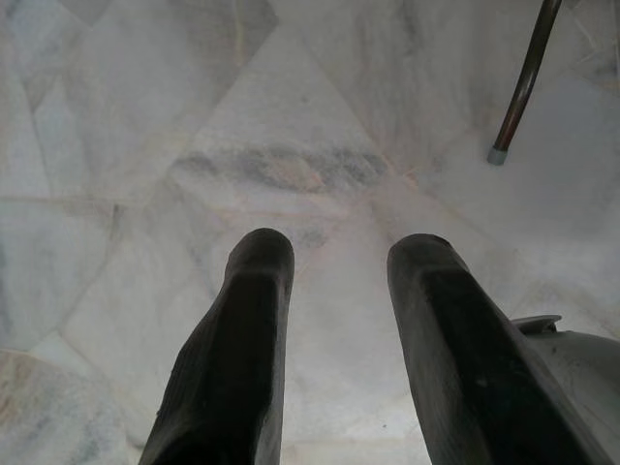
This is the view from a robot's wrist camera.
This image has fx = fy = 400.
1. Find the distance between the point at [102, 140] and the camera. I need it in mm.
695
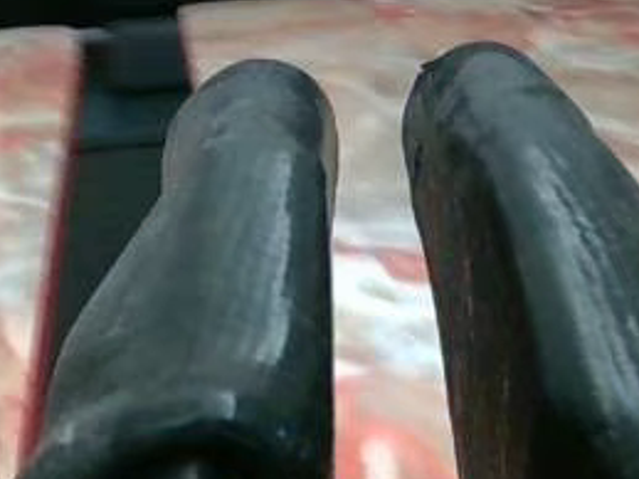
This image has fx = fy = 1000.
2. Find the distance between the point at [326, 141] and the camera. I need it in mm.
92
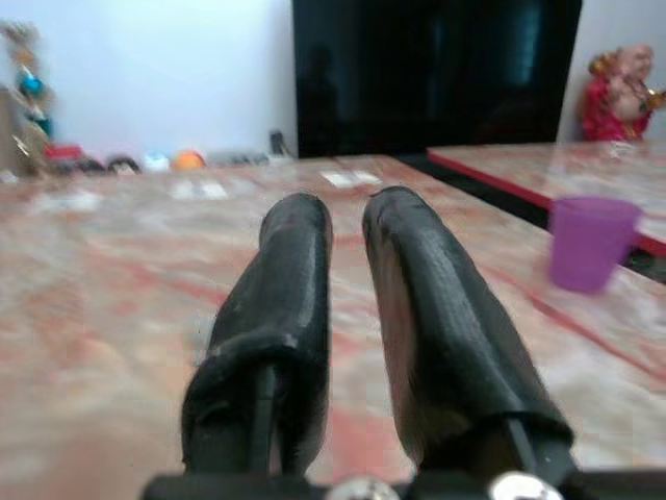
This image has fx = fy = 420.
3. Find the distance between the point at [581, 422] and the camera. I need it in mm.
241
